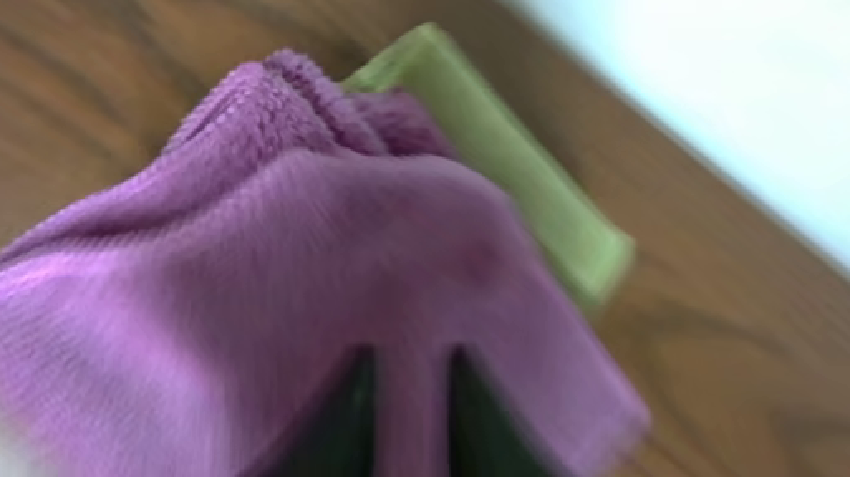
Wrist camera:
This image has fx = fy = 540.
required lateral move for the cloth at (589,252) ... right
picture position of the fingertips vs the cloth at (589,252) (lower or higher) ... lower
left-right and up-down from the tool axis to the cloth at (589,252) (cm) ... right: 7, down: 4
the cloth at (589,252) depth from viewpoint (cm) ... 19
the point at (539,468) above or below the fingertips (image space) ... below
